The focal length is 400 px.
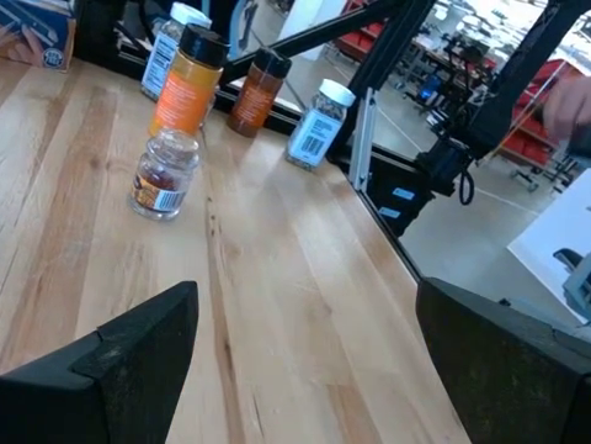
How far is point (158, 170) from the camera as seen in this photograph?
279 mm

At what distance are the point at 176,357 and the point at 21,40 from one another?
0.43m

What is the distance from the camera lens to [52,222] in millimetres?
244

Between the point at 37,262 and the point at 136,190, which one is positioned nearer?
the point at 37,262

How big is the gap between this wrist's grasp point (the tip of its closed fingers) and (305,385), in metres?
0.16

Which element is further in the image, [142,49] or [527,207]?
[527,207]

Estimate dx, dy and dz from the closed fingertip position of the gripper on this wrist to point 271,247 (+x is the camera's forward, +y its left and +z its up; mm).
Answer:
(237, 23, -2)

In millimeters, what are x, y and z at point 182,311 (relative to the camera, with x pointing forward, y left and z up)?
(88, 25, -20)

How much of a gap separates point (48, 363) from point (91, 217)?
0.759ft

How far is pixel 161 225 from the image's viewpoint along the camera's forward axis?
29.6 centimetres

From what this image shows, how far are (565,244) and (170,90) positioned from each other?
9.820 feet

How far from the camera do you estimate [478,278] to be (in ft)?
7.70

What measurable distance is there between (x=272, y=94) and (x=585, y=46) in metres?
4.21

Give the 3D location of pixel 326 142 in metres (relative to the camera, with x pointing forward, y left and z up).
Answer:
(0.502, -0.038, 0.099)

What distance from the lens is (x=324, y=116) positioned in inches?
19.07

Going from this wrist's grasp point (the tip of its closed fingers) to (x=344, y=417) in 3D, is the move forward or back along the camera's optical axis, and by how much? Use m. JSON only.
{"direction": "forward", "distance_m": 0.132}

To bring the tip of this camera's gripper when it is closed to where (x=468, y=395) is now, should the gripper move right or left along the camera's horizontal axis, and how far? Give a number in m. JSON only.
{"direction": "right", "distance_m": 0.034}

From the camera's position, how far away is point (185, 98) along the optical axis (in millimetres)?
372

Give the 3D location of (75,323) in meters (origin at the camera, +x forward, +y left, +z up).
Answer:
(0.199, 0.115, -0.053)

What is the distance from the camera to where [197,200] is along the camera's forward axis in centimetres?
34.6

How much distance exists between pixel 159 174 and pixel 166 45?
0.742 ft

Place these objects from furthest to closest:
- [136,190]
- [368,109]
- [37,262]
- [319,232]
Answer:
[368,109] → [319,232] → [136,190] → [37,262]

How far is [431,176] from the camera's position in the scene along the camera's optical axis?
739 millimetres

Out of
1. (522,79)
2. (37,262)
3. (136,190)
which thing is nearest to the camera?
(37,262)

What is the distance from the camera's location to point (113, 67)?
18.63 inches

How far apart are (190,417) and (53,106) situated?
0.31m

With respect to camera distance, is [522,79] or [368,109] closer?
[368,109]
